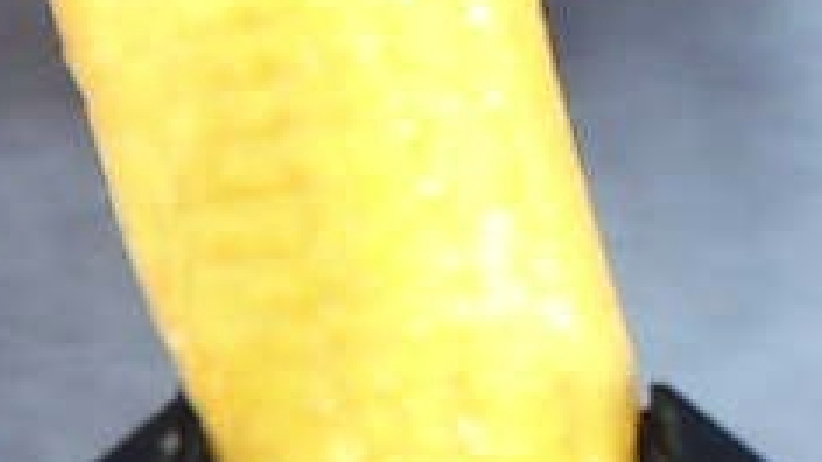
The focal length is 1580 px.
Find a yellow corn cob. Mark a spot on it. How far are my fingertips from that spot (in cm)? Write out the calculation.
Where the fingertips would meet: at (427, 442), depth: about 13.3 cm
Yellow corn cob: at (299, 5), depth: about 11.1 cm
Forward = object depth - fingertip depth = 11.1 - 13.3 = -2.2 cm
Right of the fingertips: about -0.9 cm
Down from the fingertips: about -3.5 cm
Total distance = sqrt(forward^2 + right^2 + down^2) = sqrt((-2.2)^2 + (-0.9)^2 + (-3.5)^2) = 4.2 cm
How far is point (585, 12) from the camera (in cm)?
16.6
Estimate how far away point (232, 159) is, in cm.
11.3
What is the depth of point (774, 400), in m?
0.176
